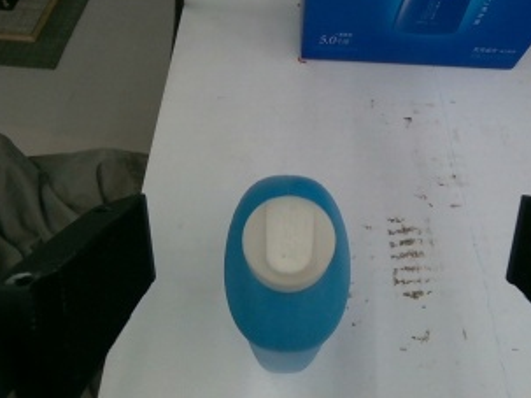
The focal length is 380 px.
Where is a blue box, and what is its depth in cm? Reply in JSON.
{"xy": [456, 21], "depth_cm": 38.0}
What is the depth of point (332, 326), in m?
0.15
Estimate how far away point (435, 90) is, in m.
0.42
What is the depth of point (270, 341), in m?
0.15
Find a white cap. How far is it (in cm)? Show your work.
Pixel: (288, 230)
Edge pixels: (288, 197), (288, 291)
Size in pixels = 291 − 197 = 94 px
Real size ≈ 3.2 cm
Distance from the camera = focal length × real size ÷ size in pixels = 380 × 3.2 ÷ 94 = 12.9 cm
